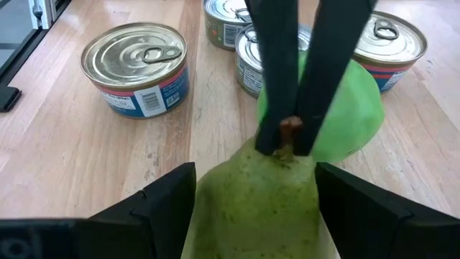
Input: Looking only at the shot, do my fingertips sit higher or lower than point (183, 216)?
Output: The fingertips are higher in the shot.
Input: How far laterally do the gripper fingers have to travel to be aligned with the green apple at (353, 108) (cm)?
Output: 5.9 centimetres to the right, roughly.
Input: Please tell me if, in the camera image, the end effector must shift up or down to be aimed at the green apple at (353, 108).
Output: That's a move up.
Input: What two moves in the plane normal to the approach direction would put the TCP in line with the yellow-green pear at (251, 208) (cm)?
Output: 0.3 centimetres to the left and 0.2 centimetres down.
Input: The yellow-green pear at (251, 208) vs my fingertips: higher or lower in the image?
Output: The yellow-green pear at (251, 208) is lower in the image.
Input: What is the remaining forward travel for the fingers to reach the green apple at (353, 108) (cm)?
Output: The green apple at (353, 108): 3.2 centimetres.
